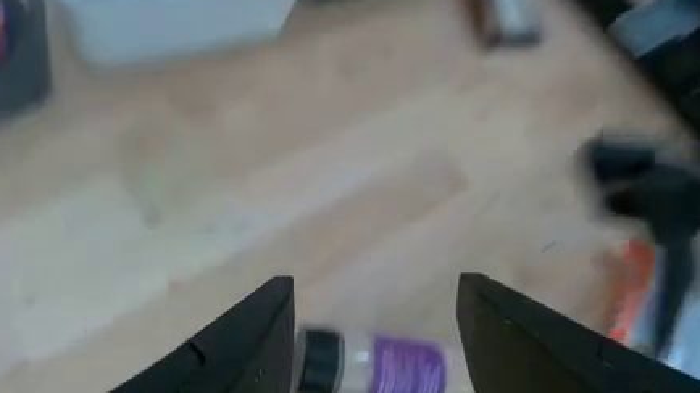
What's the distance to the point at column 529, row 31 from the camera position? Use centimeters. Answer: The distance from the camera to the point at column 529, row 31 is 54.6 centimeters.
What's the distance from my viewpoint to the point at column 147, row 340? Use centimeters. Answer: Relative to the camera, the point at column 147, row 340 sits at a depth of 32.2 centimeters.
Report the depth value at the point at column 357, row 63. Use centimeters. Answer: Seen from the camera, the point at column 357, row 63 lies at a depth of 47.3 centimeters.
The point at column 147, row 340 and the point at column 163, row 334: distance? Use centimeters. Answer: The straight-line distance between the point at column 147, row 340 and the point at column 163, row 334 is 1.0 centimeters.
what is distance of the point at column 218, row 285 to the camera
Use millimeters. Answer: The point at column 218, row 285 lies at roughly 352 millimeters from the camera.
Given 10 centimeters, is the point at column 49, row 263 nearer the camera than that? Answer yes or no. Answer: No
